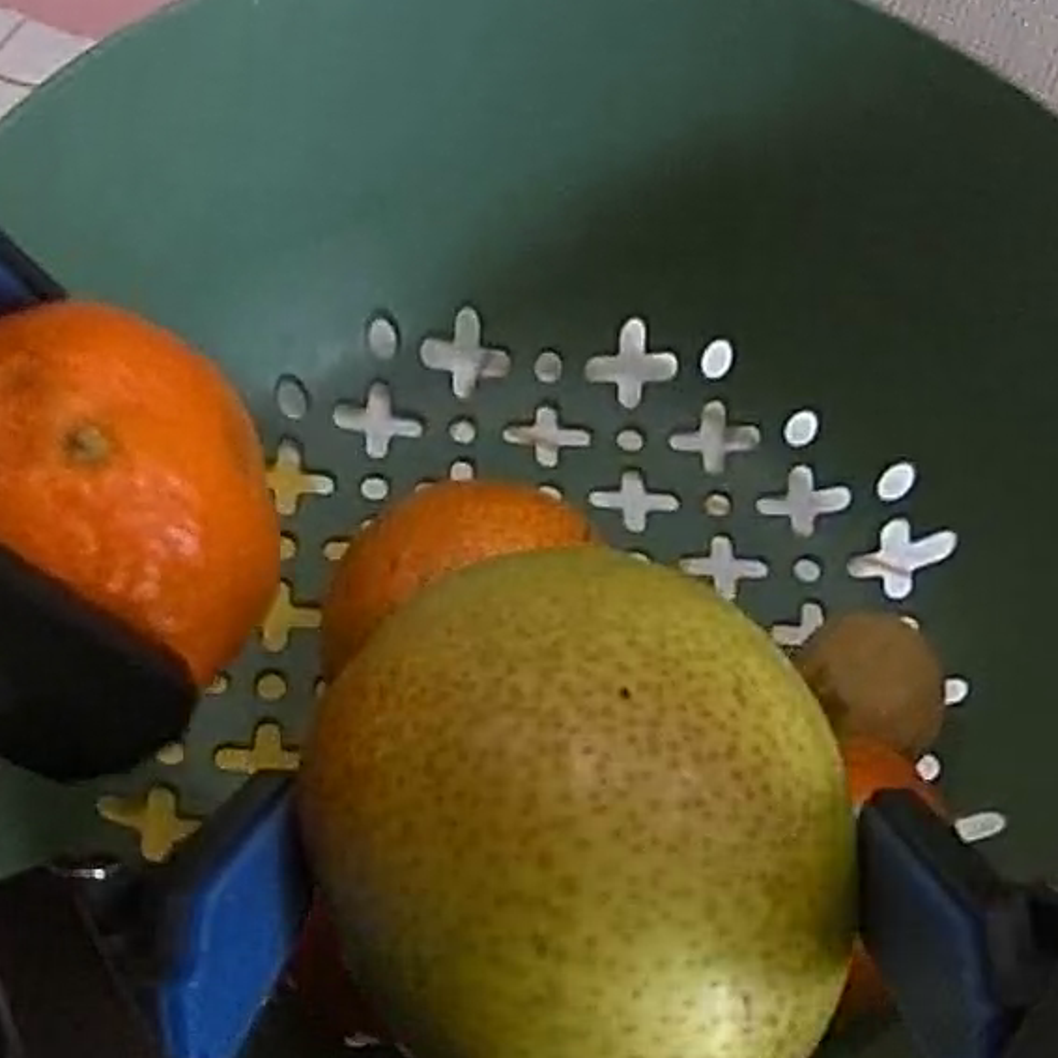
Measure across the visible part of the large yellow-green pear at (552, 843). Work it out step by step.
True size: about 5.0 cm
Edge pixels: (313, 863), (852, 819)
Size in the image = sqrt((852 - 313)^2 + (863 - 819)^2) = 541 px
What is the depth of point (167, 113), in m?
0.202
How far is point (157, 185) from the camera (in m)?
0.208
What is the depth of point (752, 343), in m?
0.265
